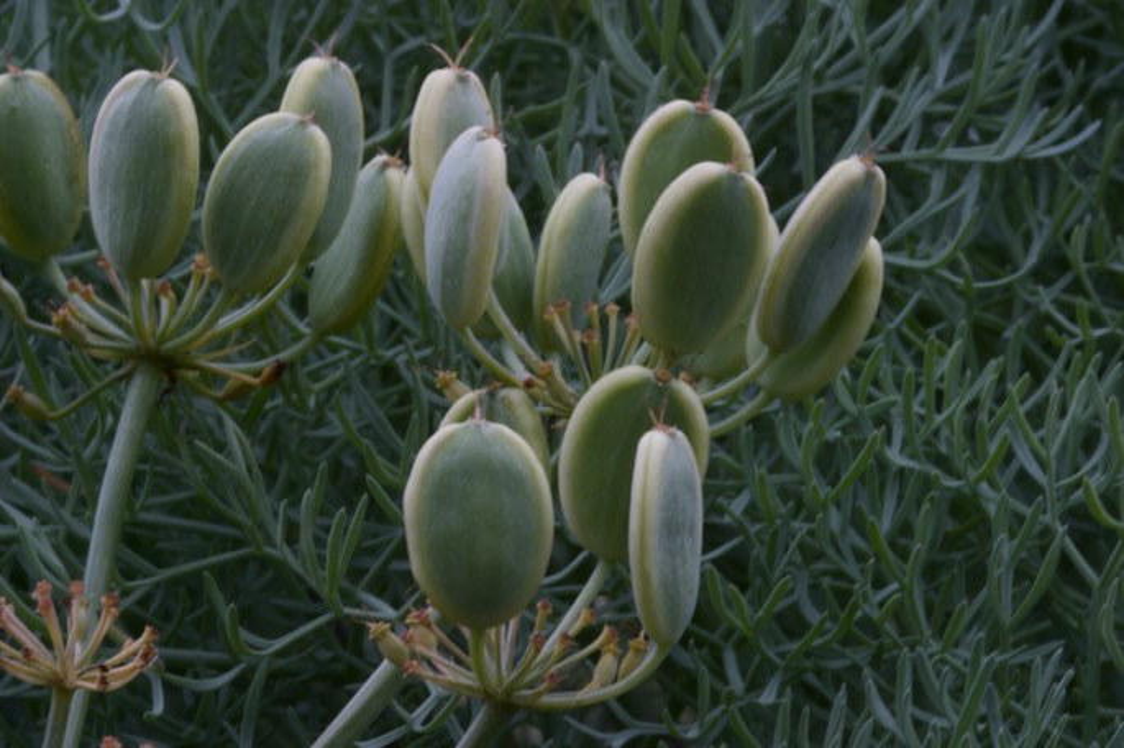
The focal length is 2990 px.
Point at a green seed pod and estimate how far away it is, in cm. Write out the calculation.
Pixel: (665, 533)
Edge pixels: (665, 428), (665, 647)
Size in pixels = 647 - 428 = 219 px
Actual size ≈ 1.6 cm
Distance = focal length * actual size / size in pixels = 2990 * 1.6 / 219 = 21.8 cm
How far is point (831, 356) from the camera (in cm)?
23.3
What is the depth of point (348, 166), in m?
0.250
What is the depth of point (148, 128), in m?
0.237
